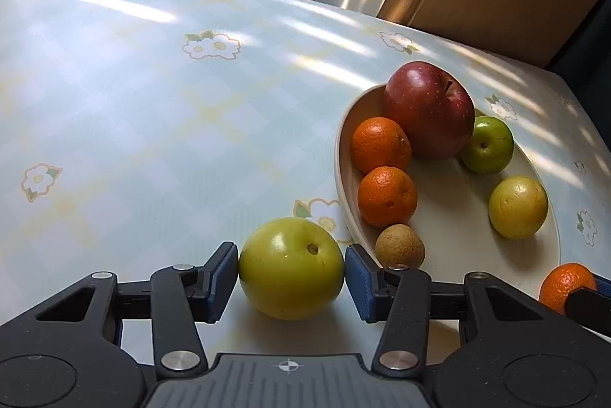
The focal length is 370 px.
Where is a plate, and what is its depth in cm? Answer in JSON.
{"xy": [457, 234], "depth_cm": 23.3}
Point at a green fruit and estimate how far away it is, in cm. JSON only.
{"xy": [289, 262], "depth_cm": 13.5}
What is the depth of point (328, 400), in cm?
5.1
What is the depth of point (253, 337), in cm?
16.4
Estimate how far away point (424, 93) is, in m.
0.222
